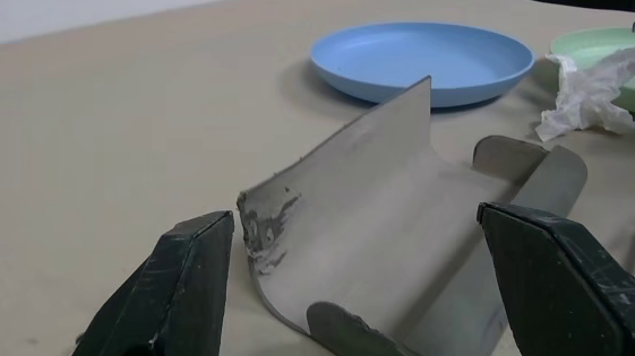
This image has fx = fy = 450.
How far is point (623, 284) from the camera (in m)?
0.065
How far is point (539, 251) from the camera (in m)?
0.078
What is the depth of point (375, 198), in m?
0.237
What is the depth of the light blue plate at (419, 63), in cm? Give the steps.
Physical size ≈ 17.5 cm
Endpoints: (311, 56), (528, 72)
Size in pixels = √((528 - 311)² + (72 - 56)²) = 218 px
Distance from the camera = focal length · physical size / size in pixels = 450 · 17.5 / 218 = 36.1 cm
